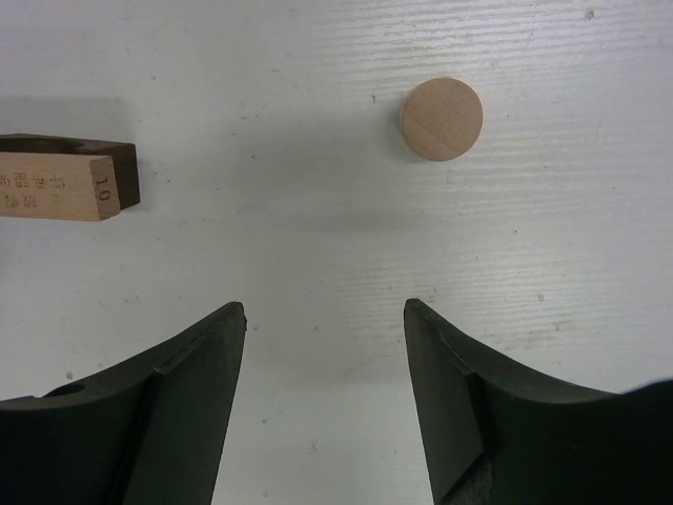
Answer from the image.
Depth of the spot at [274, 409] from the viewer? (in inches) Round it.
10 in from the camera.
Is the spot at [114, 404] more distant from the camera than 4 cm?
Yes.
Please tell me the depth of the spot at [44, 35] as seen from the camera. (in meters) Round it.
0.18 m from the camera.
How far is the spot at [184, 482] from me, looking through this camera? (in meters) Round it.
0.09 m or so.
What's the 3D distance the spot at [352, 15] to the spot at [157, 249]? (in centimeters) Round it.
15 cm or so.
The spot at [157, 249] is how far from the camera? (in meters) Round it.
It's 0.21 m away.
